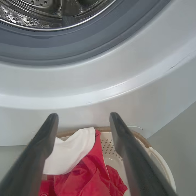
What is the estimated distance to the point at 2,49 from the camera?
149mm

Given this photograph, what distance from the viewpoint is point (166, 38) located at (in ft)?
0.555

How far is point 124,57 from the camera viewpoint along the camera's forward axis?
0.185 meters

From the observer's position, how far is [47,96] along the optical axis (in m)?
0.226

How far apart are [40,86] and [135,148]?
178 millimetres

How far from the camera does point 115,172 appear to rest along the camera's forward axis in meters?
0.358

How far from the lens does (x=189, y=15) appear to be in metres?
0.148

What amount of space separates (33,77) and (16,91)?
0.146 feet

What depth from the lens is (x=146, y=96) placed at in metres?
0.241

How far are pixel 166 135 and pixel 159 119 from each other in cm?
19.2

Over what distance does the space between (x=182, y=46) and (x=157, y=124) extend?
0.252 metres

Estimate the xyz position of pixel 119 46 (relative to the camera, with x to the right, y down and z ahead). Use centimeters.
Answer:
(2.8, -6.5, 17.0)

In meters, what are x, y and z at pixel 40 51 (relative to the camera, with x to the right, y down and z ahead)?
(-0.074, -0.061, 0.164)

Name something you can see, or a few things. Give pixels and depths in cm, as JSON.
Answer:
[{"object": "basket", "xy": [154, 152], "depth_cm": 30.0}, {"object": "clothes", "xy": [83, 174], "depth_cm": 27.5}]

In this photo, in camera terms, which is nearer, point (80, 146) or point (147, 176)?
point (147, 176)

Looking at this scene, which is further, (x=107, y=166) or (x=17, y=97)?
(x=107, y=166)

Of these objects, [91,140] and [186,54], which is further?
[91,140]

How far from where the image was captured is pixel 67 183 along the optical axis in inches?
10.17
